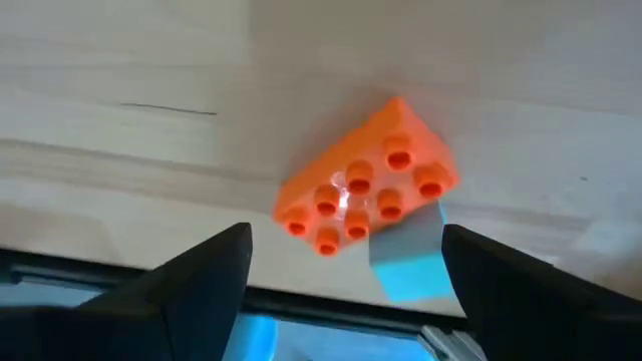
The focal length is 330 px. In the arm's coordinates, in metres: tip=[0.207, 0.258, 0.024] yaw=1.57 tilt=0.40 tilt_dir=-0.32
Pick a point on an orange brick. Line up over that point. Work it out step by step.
Orange brick: pixel (384, 171)
Going straight down, the gripper lands at: (352, 222)
Error right in the image ≈ 0.008 m
Error up in the image ≈ 0.021 m
Image right, in the arm's axes = (cos(yaw), sin(yaw)) = (cos(1.57), sin(1.57)) = (0.001, 1.000)
Image up, in the arm's axes = (-sin(yaw), cos(yaw)) = (-1.000, 0.001)
Move = error right × image right + error up × image up = 0.008 × (0.001, 1.000) + 0.021 × (-1.000, 0.001) = (-0.021, 0.008) m
New position = tip + move = (0.207, 0.258) + (-0.021, 0.008) = (0.186, 0.266) m
Distance to move = √((-0.021)² + 0.008²) = 0.022 m
Lined up before moving (within 0.02 m)? 0.022 ≥ 0.02, so no
